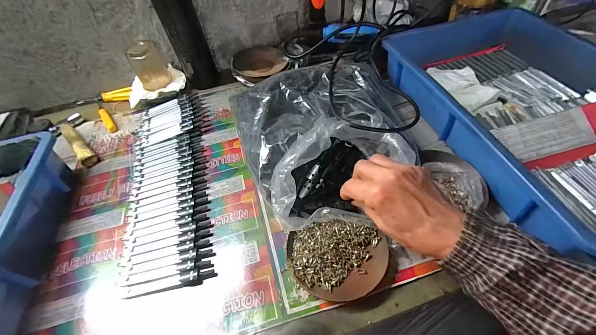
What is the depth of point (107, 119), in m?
0.524
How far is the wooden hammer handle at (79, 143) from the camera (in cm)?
48.9
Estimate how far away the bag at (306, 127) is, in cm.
40.8
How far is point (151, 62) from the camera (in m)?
0.517
